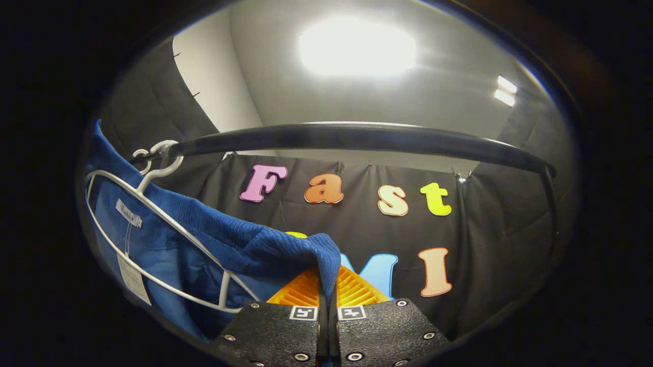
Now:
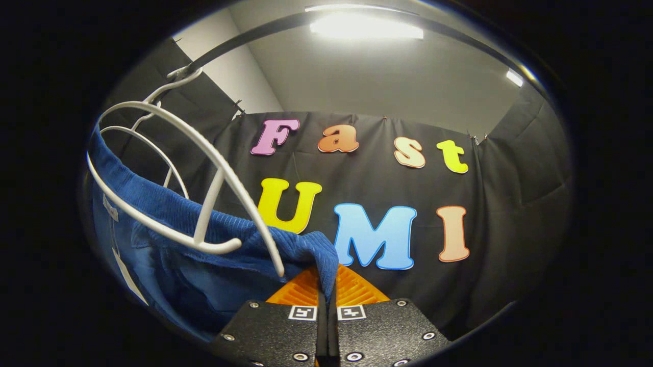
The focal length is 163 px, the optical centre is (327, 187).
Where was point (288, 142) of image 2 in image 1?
[276, 191]
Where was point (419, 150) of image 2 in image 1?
[402, 197]
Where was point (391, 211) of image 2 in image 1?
[373, 259]
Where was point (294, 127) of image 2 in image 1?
[282, 174]
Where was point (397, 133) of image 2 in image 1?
[382, 181]
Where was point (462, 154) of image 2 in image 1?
[446, 196]
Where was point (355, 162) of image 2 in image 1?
[340, 213]
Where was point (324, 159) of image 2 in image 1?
[310, 210]
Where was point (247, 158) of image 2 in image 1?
[236, 203]
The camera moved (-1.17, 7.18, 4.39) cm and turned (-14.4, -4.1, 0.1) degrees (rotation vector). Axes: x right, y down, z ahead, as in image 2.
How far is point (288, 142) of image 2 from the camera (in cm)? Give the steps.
Same point in image 1: (276, 191)
Lens distortion: too large to triangulate
Estimated depth ≈ 83.6 cm
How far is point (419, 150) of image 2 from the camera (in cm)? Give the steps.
Same point in image 1: (402, 197)
Lens distortion: too large to triangulate
Estimated depth ≈ 70.1 cm
